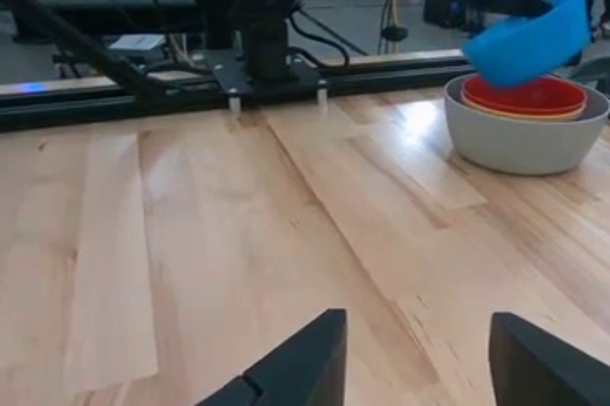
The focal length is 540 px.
- What left-right and up-down translation of the end effector aligns it with the light blue bowl at (524,45), leaving depth alone?
A) 12 cm to the right, 5 cm down
B) 12 cm to the left, 5 cm up
C) 12 cm to the right, 5 cm up
D) 12 cm to the left, 5 cm down
- C) 12 cm to the right, 5 cm up
- Estimate the left/right move needed to align the gripper with the yellow bowl at (569,116).
A) 16 cm to the right
B) 16 cm to the left
- A) 16 cm to the right
- Do you know how far the fingertips are from the grey outer bowl at (524,146)?
A) 19 cm
B) 41 cm
C) 8 cm
D) 89 cm
- B) 41 cm
